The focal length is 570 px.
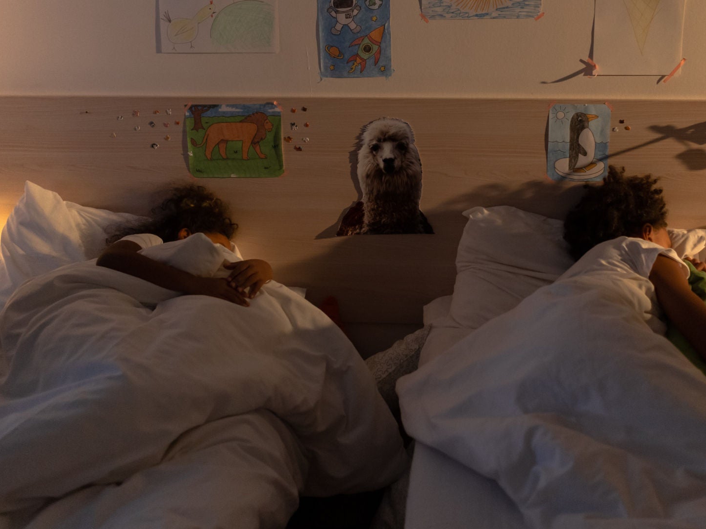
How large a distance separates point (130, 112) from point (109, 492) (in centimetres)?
116

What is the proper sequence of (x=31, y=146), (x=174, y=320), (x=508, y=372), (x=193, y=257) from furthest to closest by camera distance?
(x=31, y=146) → (x=193, y=257) → (x=174, y=320) → (x=508, y=372)

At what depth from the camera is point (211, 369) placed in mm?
1183

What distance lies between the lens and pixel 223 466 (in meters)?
1.03

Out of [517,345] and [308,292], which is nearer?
[517,345]

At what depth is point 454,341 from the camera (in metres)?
1.52

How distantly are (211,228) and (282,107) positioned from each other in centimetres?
42

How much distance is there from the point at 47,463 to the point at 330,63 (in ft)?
3.95

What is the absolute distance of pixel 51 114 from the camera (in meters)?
1.78

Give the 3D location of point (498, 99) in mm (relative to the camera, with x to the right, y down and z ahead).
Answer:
(414, -469, 1601)

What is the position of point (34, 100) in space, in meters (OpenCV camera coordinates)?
(-0.93, -0.48, 1.78)

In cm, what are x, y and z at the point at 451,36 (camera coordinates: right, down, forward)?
(27, -63, 158)

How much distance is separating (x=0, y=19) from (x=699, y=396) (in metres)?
2.01

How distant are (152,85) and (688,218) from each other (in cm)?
163

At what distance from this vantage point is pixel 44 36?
5.69 feet

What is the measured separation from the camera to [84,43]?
1727mm

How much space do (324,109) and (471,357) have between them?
2.83ft

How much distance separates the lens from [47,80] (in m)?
1.78

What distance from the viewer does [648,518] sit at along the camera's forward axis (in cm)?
80

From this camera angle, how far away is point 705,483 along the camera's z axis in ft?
2.78

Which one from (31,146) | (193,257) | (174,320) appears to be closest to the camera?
(174,320)

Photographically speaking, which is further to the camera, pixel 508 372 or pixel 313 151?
pixel 313 151
